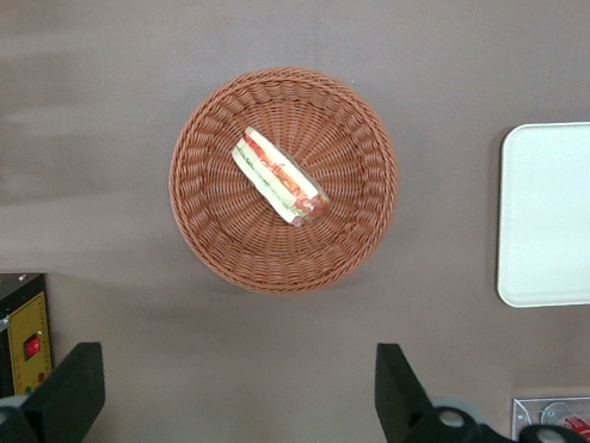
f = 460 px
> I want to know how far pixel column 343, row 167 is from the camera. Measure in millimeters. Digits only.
606
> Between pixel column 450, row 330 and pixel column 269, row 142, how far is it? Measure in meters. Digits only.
0.379
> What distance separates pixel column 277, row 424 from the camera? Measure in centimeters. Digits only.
68.8
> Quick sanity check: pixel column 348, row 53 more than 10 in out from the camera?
Yes.
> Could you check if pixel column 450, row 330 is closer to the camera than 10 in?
No.
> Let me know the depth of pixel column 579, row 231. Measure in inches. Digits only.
26.0
